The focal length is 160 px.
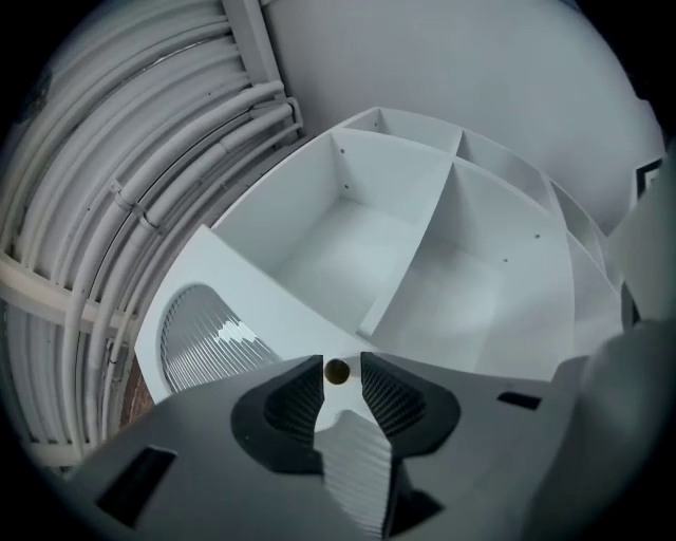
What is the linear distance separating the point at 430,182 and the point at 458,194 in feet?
0.250

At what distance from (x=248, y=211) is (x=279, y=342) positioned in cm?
28.0

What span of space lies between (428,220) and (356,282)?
0.262 m

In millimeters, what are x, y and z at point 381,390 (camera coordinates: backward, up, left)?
(-81, -71, -25)

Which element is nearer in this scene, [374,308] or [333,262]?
[374,308]

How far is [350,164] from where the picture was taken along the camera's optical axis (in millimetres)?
425

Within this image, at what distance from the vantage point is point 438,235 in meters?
0.451

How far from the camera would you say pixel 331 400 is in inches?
4.81

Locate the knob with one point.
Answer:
[337, 370]

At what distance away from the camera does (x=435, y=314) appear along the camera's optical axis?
1.212 ft

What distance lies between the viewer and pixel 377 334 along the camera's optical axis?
0.371 metres

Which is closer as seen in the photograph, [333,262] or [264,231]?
[264,231]

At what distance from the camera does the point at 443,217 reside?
39.0cm

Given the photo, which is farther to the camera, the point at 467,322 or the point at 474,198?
the point at 467,322

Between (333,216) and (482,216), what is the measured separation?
1.453 ft

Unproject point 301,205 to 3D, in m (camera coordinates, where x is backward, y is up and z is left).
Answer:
(-0.420, 0.185, 0.107)

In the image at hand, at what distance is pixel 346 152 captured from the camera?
395mm

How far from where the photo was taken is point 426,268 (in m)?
0.420
